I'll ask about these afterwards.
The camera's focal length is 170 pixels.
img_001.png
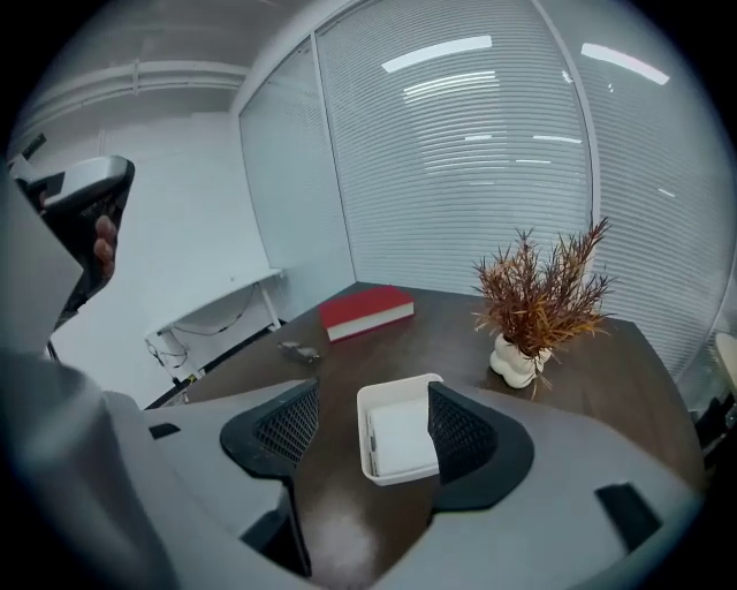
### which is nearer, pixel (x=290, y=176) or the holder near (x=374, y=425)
The nearer one is the holder near (x=374, y=425).

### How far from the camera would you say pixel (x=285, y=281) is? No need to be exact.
149 cm from the camera.

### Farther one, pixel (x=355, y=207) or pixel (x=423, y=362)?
That would be pixel (x=355, y=207).

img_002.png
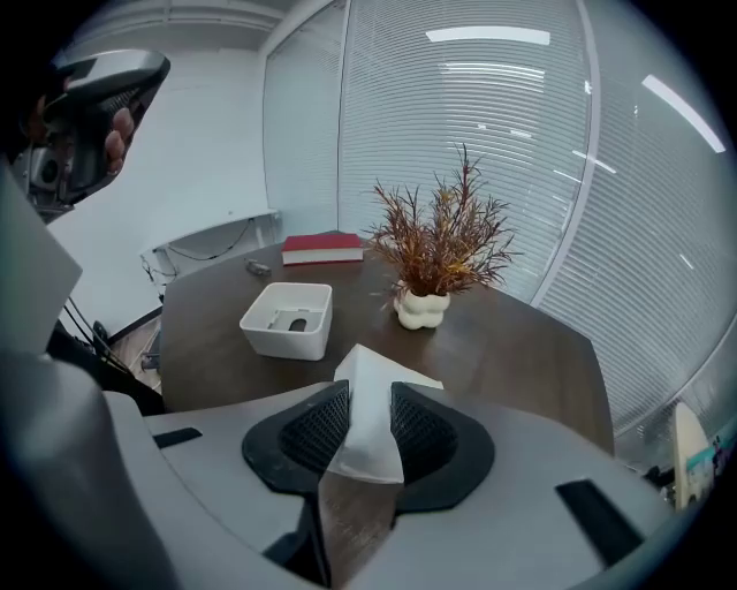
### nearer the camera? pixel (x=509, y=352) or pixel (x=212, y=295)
Pixel (x=509, y=352), by the look of it.

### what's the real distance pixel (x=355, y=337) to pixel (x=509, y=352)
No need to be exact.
The distance is about 31 cm.

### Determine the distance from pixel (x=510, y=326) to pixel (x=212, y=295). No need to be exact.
My estimate is 75 cm.

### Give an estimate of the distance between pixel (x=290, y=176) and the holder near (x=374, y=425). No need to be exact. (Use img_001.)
Just about 129 cm.

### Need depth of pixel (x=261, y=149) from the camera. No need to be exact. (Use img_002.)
It's roughly 117 cm from the lens.

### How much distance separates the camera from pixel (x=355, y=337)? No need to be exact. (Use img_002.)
It's 30 cm away.

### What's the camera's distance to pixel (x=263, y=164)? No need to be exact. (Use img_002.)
Estimated at 125 cm.

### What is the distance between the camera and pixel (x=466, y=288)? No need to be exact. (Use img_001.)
I'd say 67 cm.

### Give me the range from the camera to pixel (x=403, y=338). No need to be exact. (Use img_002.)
Somewhere near 31 cm.

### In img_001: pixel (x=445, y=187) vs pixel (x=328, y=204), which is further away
Pixel (x=328, y=204), it's more distant.

